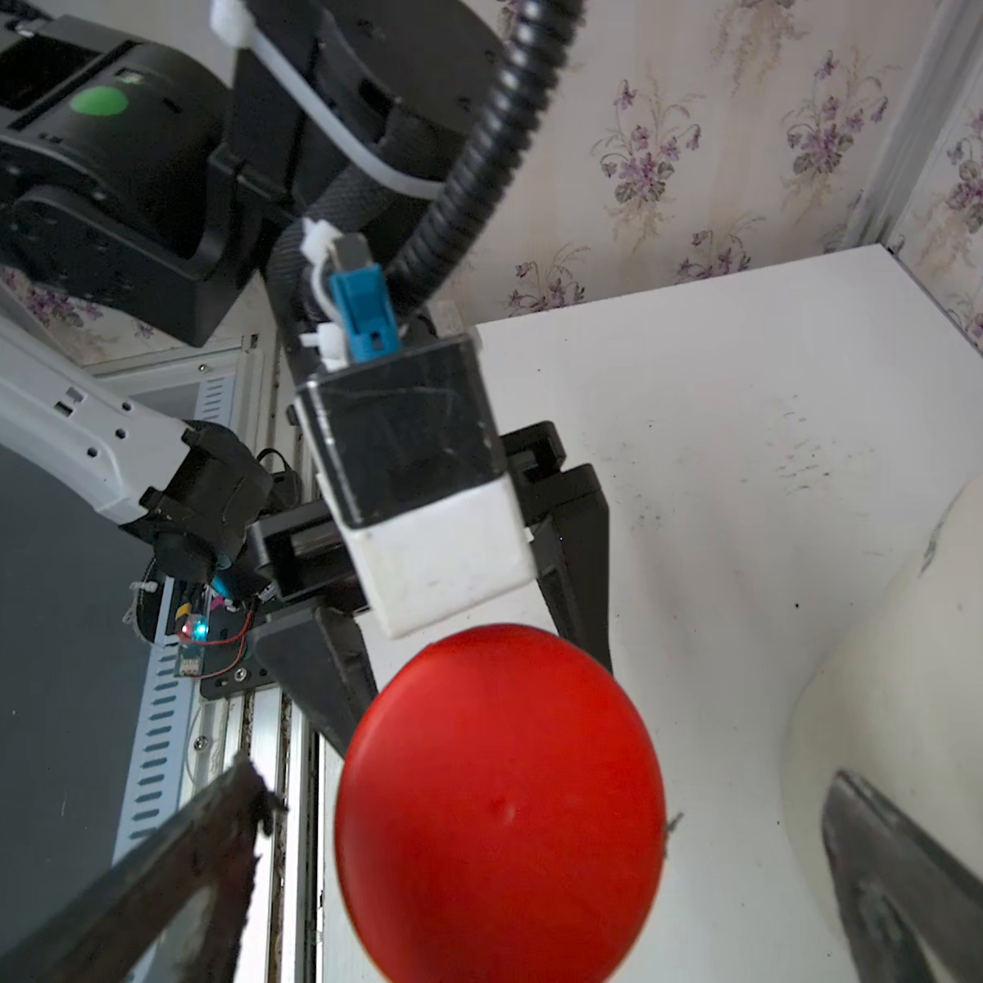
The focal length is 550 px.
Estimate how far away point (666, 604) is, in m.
0.465
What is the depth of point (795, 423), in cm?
56.0
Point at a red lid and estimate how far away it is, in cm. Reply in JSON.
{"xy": [499, 827], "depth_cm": 11.0}
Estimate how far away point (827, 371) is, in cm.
59.7
